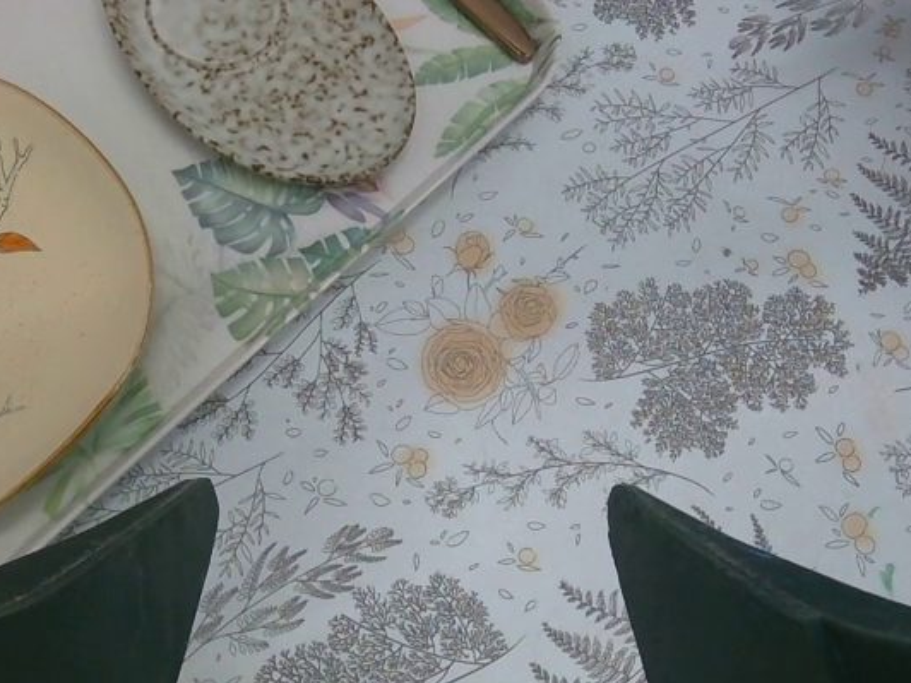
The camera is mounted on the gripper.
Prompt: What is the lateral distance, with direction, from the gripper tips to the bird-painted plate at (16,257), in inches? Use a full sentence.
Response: Compared with the fingertips, the bird-painted plate at (16,257) sits off to the side by 6.9 inches to the left.

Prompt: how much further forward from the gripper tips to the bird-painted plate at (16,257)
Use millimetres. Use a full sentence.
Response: The remaining forward travel before the fingers are even with the bird-painted plate at (16,257) is 159 millimetres.

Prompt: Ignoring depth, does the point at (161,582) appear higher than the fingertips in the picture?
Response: No.

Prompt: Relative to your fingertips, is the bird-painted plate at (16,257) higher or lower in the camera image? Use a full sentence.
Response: The bird-painted plate at (16,257) is higher in the camera image.

